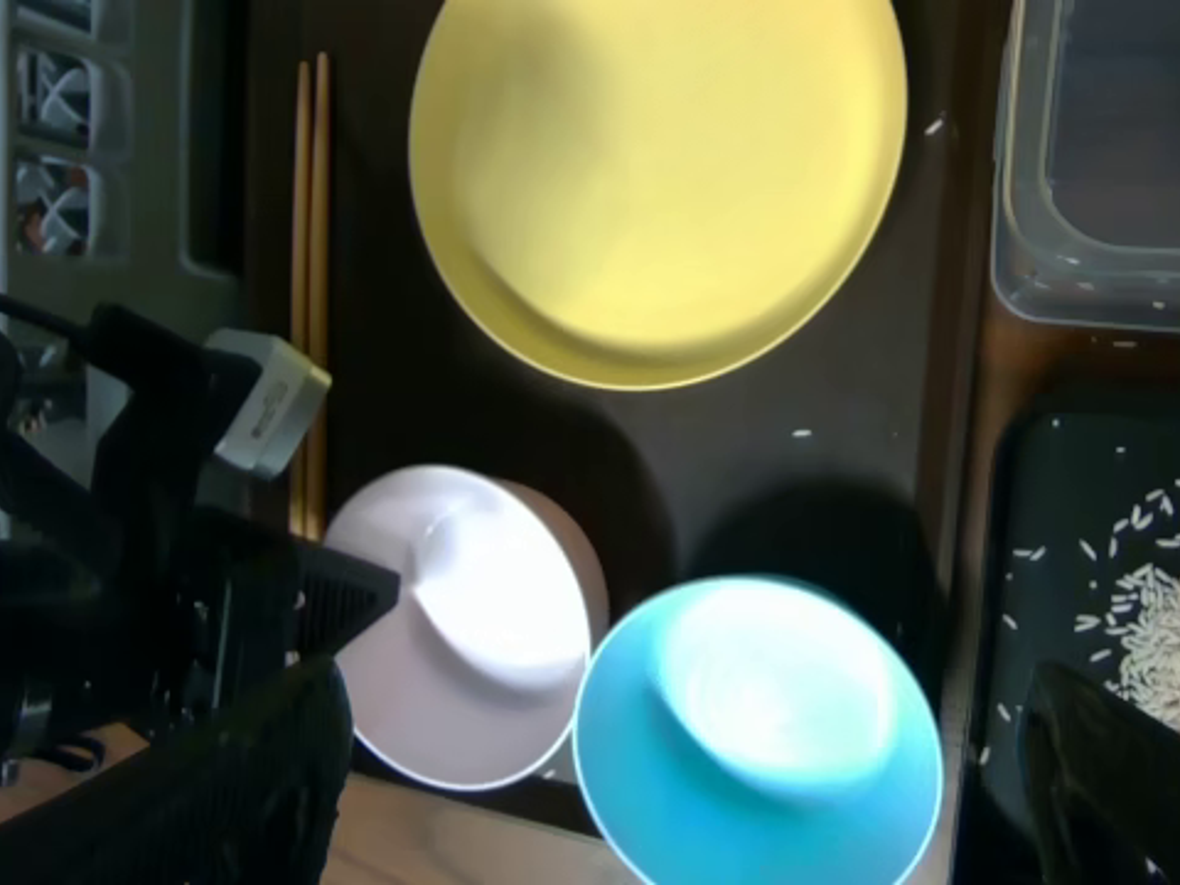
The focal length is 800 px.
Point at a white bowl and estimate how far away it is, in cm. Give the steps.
Location: (465, 667)
Opposite edges: (458, 471), (485, 787)
Size in pixels = √((485 - 458)² + (787 - 471)²) = 317 px
Real size ≈ 12.4 cm
Distance = focal length · real size / size in pixels = 800 · 12.4 / 317 = 31.3 cm
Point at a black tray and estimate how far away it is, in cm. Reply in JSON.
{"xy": [1070, 483], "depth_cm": 26.4}
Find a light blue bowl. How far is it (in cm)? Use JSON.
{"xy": [694, 824], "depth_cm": 28.5}
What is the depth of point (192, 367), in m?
0.241
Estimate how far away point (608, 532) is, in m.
0.316
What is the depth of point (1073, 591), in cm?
26.6
